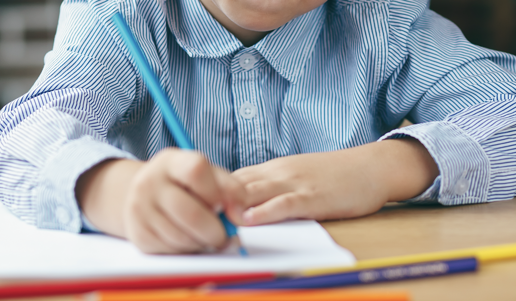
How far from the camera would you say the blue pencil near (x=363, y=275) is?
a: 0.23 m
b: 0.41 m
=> b
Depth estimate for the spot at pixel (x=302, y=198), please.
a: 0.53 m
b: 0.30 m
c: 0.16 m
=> a
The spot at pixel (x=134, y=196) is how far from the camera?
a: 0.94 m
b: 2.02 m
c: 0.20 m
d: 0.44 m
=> d
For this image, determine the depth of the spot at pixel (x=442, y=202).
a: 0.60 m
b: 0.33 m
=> a
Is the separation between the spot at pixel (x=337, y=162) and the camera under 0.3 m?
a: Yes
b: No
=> b
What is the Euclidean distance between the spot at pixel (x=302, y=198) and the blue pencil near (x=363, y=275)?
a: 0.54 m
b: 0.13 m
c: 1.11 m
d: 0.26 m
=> b
